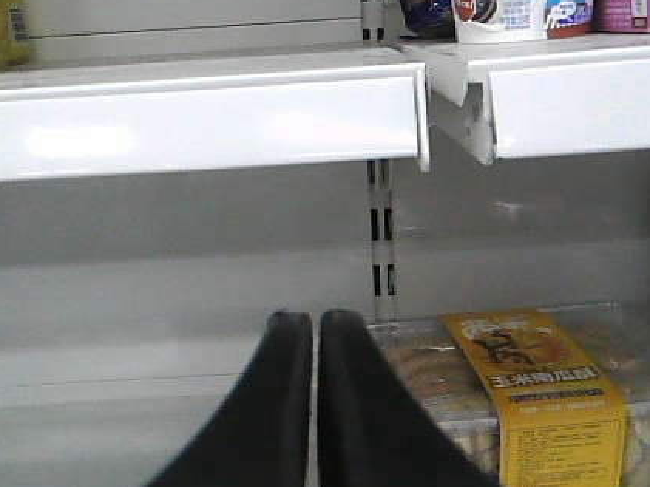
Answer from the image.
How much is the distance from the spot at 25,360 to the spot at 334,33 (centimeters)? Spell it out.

thirty-nine centimetres

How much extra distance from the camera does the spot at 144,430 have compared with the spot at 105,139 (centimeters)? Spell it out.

thirty-three centimetres

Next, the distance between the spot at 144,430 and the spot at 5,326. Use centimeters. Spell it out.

sixteen centimetres

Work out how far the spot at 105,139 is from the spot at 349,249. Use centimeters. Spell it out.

thirty-seven centimetres

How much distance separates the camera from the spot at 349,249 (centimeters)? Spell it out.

sixty-five centimetres

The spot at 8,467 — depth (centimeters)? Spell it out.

fifty-nine centimetres

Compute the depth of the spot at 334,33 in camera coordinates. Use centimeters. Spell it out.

sixty-one centimetres

